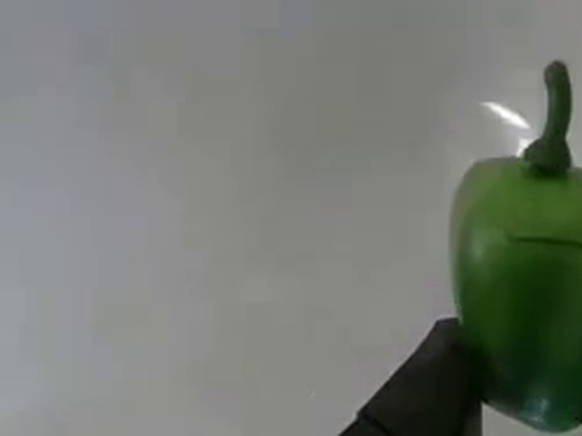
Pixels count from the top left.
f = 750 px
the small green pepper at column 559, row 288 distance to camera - 8 centimetres.
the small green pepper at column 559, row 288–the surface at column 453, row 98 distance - 13 centimetres.
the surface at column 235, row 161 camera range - 23 centimetres.
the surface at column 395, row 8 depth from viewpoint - 22 centimetres.
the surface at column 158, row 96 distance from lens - 24 centimetres.
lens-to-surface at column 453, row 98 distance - 21 centimetres.
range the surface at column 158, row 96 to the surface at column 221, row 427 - 10 centimetres.
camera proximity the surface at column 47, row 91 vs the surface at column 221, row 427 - The surface at column 221, row 427.
